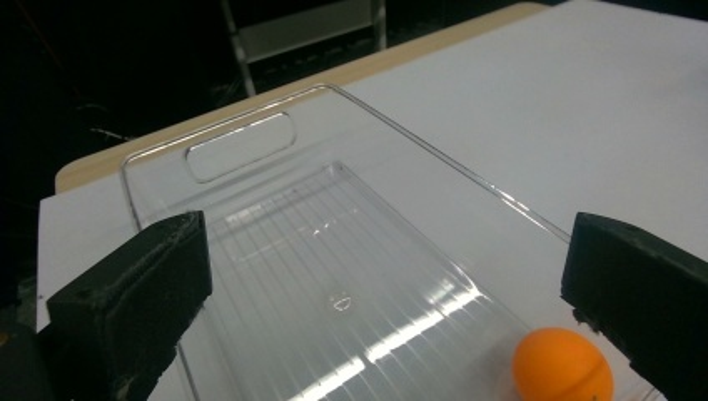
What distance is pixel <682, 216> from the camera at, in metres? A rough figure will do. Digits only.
0.26

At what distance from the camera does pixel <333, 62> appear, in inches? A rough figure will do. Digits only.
85

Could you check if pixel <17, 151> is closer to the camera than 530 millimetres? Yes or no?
No

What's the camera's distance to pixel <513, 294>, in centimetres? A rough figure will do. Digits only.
23

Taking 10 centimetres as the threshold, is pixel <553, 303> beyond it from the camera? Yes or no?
Yes

